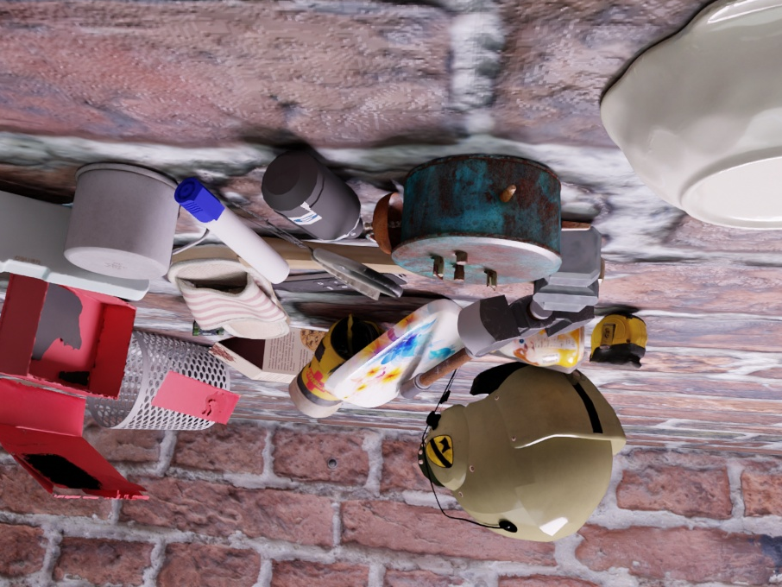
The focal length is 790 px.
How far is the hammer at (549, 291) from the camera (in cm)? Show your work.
Edges: (291, 266), (601, 250)
Real size parallel to the image plane ~ 27.7 cm
Apparent size = sqrt((601 - 291)**2 + (266 - 250)**2) = 310 px
Distance = focal length * real size / apparent size = 790 * 27.7 / 310 = 70.6 cm
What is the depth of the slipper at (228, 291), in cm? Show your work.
Edges: (173, 257), (288, 332)
Real size parallel to the image plane ~ 15.3 cm
Apparent size = sqrt((288 - 173)**2 + (332 - 257)**2) = 137 px
Distance = focal length * real size / apparent size = 790 * 15.3 / 137 = 88.2 cm
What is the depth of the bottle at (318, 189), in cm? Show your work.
Edges: (270, 163), (358, 236)
Real size parallel to the image plane ~ 8.3 cm
Apparent size = sqrt((358 - 270)**2 + (236 - 163)**2) = 114 px
Distance = focal length * real size / apparent size = 790 * 8.3 / 114 = 57.5 cm
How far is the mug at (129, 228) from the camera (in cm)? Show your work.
Edges: (69, 218), (178, 218)
Real size parallel to the image plane ~ 8.6 cm
Apparent size = 178 - 69 = 109 px
Distance = focal length * real size / apparent size = 790 * 8.6 / 109 = 62.3 cm
